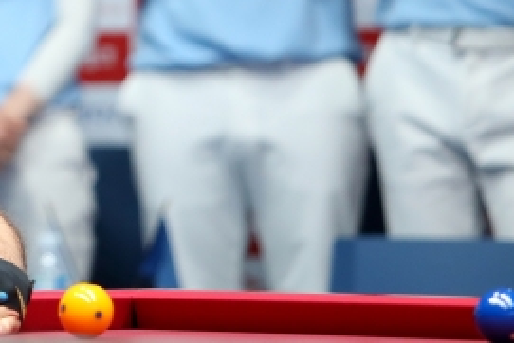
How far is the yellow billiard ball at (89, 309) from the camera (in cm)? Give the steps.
Edge pixels: (57, 309), (113, 309)
True span: about 7.4 cm
Span in pixels = 113 - 57 = 56 px
Focal length: about 3270 px
Distance = focal length * true span / span in pixels = 3270 * 7.4 / 56 = 432.1 cm
